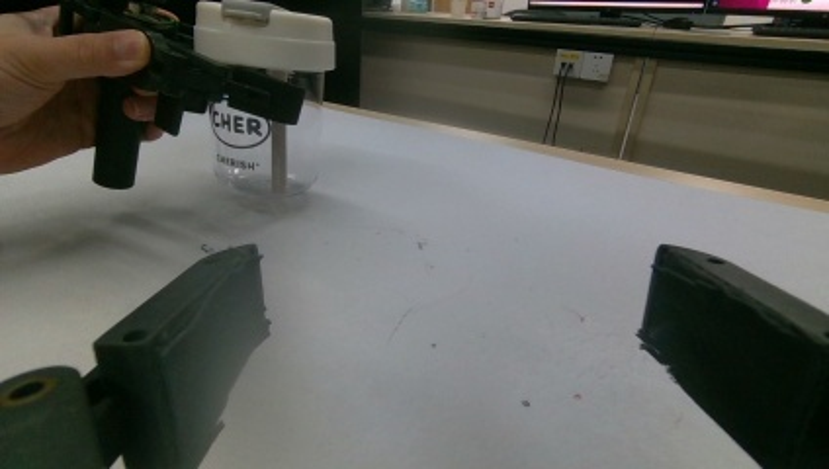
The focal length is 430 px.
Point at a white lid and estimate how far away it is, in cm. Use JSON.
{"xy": [251, 34], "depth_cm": 22.8}
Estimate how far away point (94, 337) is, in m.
0.190
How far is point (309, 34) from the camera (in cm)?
24.7
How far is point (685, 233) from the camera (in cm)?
28.9
